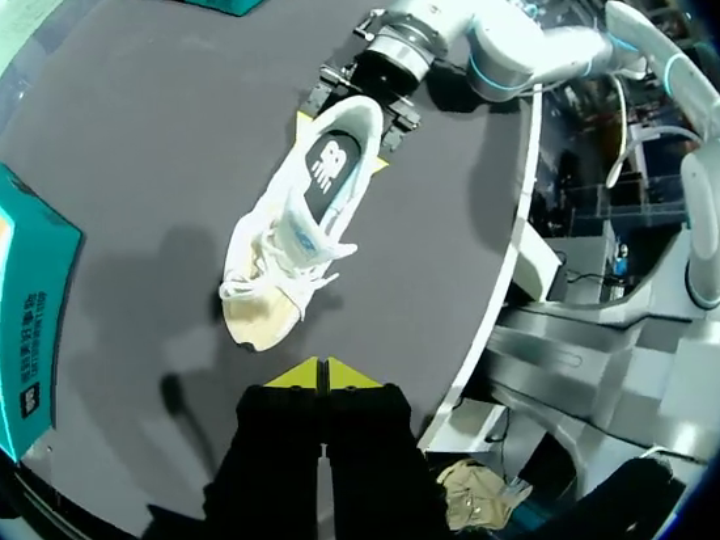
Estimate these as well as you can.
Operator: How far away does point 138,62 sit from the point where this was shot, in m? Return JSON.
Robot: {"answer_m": 0.218}
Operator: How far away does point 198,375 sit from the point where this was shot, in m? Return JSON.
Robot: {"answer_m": 0.293}
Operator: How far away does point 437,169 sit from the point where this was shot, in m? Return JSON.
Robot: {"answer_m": 0.403}
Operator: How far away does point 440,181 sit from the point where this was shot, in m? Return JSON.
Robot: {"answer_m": 0.406}
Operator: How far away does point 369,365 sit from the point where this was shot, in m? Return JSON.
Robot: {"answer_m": 0.379}
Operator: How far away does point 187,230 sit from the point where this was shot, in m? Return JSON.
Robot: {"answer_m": 0.281}
